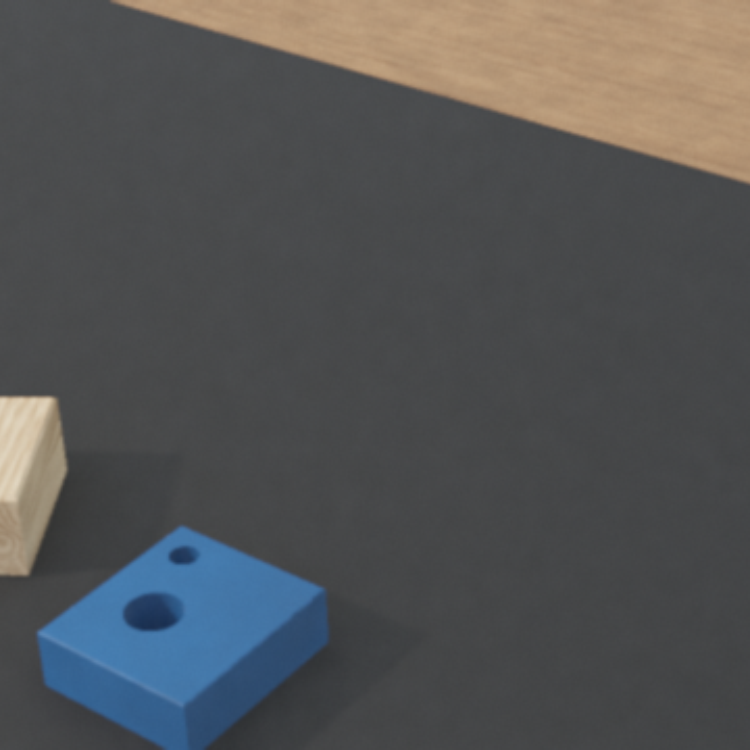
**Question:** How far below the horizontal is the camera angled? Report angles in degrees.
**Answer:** 32 degrees

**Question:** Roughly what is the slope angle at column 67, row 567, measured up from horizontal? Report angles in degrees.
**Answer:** 0 degrees

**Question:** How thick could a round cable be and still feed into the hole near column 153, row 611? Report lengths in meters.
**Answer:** 0.018 m

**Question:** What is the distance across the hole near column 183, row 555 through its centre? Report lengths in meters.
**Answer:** 0.009 m

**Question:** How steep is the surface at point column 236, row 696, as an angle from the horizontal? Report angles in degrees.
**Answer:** 90 degrees

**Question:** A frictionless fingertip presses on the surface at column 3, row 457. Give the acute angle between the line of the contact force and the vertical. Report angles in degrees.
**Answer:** 0 degrees

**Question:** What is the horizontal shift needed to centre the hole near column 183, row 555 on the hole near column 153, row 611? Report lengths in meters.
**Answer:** 0.027 m

